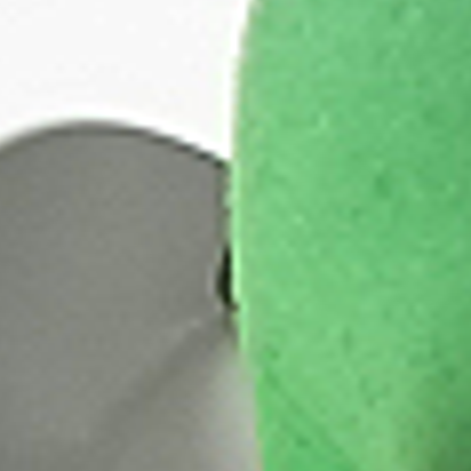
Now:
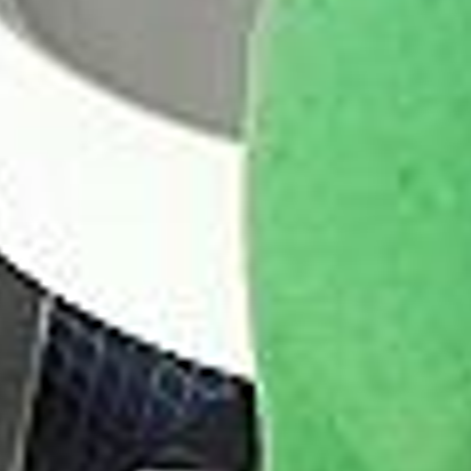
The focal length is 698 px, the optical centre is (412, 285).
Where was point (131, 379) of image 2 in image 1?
out of view
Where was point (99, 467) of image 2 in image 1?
out of view
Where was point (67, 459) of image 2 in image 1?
out of view
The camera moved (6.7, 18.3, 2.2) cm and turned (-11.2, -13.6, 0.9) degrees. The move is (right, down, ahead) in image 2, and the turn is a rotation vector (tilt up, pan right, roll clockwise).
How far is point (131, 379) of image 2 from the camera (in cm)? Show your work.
Match in image 1: out of view, so can't triangulate
Estimated depth: about 96.7 cm
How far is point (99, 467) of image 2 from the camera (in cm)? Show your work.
Match in image 1: out of view, so can't triangulate
Estimated depth: about 104.5 cm
